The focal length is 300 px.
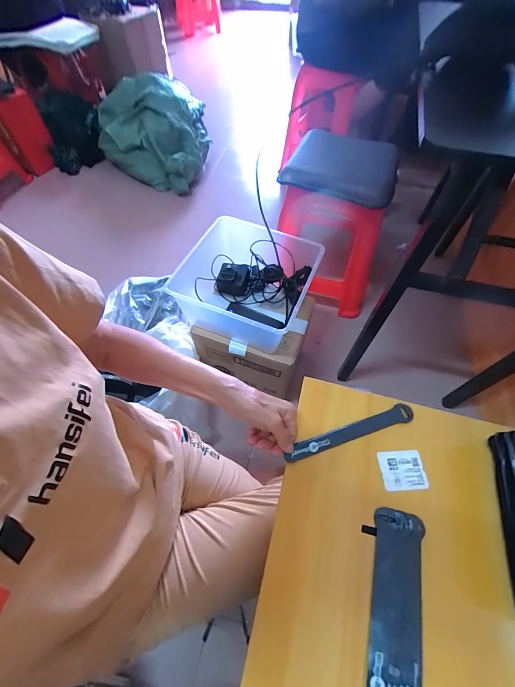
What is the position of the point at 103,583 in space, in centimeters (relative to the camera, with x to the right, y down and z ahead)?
(-14.0, 21.8, 27.0)

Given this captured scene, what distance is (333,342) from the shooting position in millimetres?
1142

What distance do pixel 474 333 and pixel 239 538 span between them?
981mm

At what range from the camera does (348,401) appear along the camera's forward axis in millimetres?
442

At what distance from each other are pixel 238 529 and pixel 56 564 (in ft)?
0.760

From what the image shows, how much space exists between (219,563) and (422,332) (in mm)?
969

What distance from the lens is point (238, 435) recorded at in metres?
0.915

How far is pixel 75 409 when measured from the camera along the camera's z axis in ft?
0.809

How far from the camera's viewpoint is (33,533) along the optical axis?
0.207m

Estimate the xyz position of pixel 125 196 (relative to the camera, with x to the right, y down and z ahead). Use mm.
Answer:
(-802, -889, 1801)

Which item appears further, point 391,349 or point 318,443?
point 391,349

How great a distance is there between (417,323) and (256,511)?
0.887 metres

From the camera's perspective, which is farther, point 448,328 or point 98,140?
point 98,140

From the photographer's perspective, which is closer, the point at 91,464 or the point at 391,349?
the point at 91,464

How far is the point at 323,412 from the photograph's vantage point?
0.438 meters

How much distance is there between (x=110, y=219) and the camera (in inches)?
75.69

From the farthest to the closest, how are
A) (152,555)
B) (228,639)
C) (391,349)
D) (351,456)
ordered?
(391,349) > (228,639) > (351,456) > (152,555)

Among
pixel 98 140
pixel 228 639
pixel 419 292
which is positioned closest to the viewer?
pixel 228 639

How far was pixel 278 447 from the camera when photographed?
40.0 cm

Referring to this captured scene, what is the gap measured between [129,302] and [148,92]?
4.318ft

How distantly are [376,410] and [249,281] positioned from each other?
1.710ft

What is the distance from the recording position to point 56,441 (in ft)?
0.740

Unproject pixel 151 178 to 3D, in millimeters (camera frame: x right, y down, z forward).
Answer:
(-577, -895, 1610)
